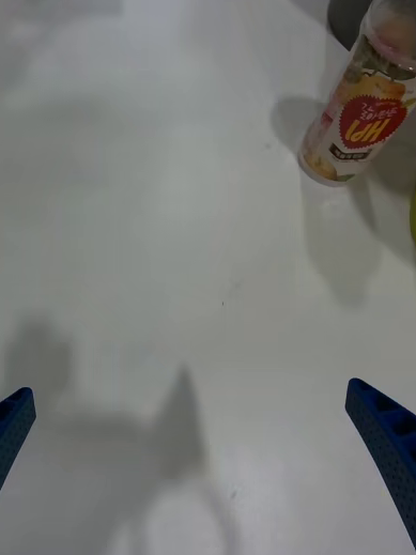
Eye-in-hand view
The bottle near column 369, row 108 sits 31.7 cm from the camera.
Of the two, point column 113, row 263 and point column 330, row 40, the one nearest the camera is point column 113, row 263.
The photo places point column 378, row 111 at a depth of 31.8 cm.
From the viewpoint of this photo, point column 352, row 304 is 36.7 cm away.
The scene depth at point column 175, row 317 is 33.4 cm.
In camera coordinates, point column 52, row 74 has a depth of 40.1 cm.
The photo places point column 347, row 205 at a depth of 40.3 cm.
